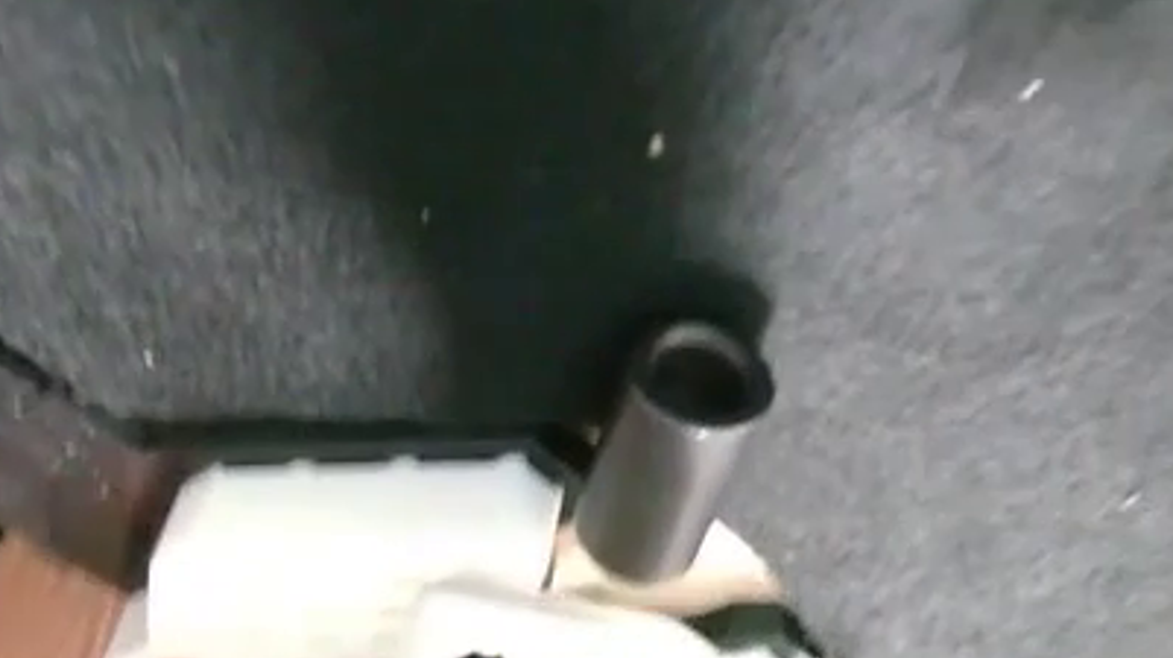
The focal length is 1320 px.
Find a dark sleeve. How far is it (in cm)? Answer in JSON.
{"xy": [668, 445], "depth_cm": 15.5}
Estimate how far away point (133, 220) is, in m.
0.16
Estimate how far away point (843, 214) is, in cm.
14.4
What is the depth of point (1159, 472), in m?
0.17
